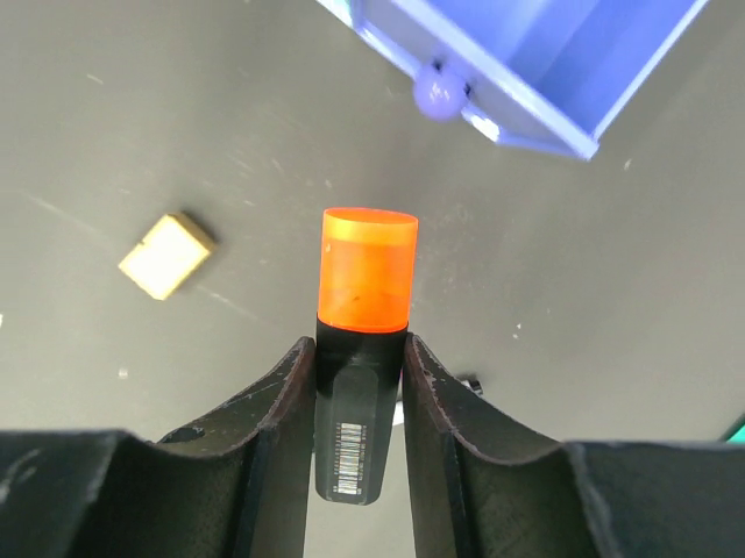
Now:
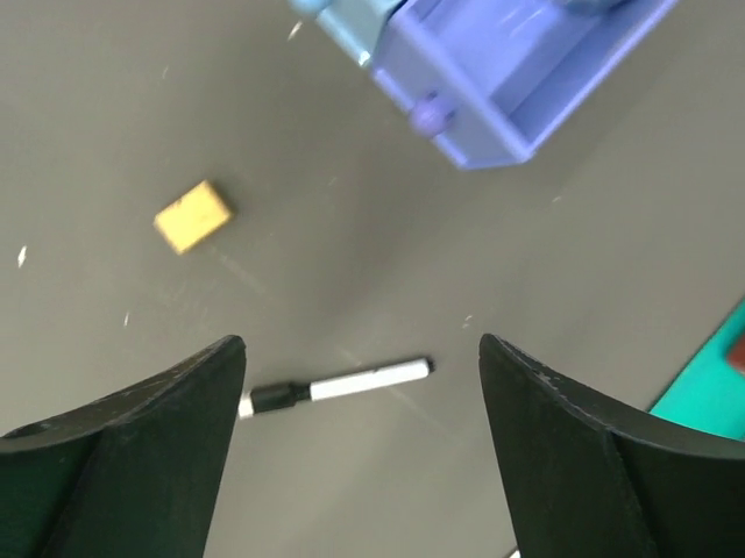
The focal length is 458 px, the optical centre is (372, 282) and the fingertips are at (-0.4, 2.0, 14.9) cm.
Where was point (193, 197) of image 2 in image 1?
[158, 234]
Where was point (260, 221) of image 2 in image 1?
[248, 246]
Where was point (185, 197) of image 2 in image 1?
[148, 235]
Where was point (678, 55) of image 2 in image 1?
out of view
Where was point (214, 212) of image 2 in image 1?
[189, 248]
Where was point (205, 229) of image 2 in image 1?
[187, 268]
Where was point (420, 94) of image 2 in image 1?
[425, 58]
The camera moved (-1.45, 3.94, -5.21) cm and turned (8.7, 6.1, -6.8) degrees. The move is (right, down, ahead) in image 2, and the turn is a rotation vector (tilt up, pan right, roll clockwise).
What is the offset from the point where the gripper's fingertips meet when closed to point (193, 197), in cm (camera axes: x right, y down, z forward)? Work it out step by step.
Match in image 1: (158, 234)
Lens distortion: small
Corrected for the turn = (158, 234) rotated by (-8.7, -6.1, 6.8) degrees = (101, 274)
Disparity in x = 101 - 193 = -92 px
Pixels from centre = 101 - 372 = -271 px
Depth = (focal length · move right - pixels from centre · move ahead) / disparity = (458 · (-1.45) - (-271) · (-5.21)) / (-92) = (-664.1 - 1411.91) / (-92) = -2076.01 / (-92) = 22.6 cm
Right of the camera = (x - centre x) · depth / focal length = (193 - 372) · 22.6 / 458 = -8.8 cm
Down from the camera = (y - centre y) · depth / focal length = (197 - 282) · 22.6 / 458 = -4.2 cm
Offset = (right, down, depth) - fingertips = (-8.8, -4.2, 22.6) - (-0.4, 2.0, 14.9) = (-8.4, -6.2, 7.7) cm
Would the fingertips close on that exact spot? no
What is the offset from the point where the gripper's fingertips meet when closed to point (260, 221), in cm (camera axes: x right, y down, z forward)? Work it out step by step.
Match in image 1: (248, 246)
Lens distortion: small
Corrected for the turn = (248, 246) rotated by (-8.7, -6.1, 6.8) degrees = (196, 298)
Disparity in y = 298 - 221 = 77 px
Pixels from centre = 298 - 282 = 16 px
Depth = (focal length · move down - pixels from centre · move ahead) / disparity = (458 · 3.94 - 16 · (-5.21)) / 77 = (1804.52 - (-83.36)) / 77 = 1887.88 / 77 = 24.5 cm
Right of the camera = (x - centre x) · depth / focal length = (260 - 372) · 24.5 / 458 = -6.0 cm
Down from the camera = (y - centre y) · depth / focal length = (221 - 282) · 24.5 / 458 = -3.3 cm
Offset = (right, down, depth) - fingertips = (-6.0, -3.3, 24.5) - (-0.4, 2.0, 14.9) = (-5.6, -5.3, 9.6) cm
Would the fingertips close on that exact spot? no
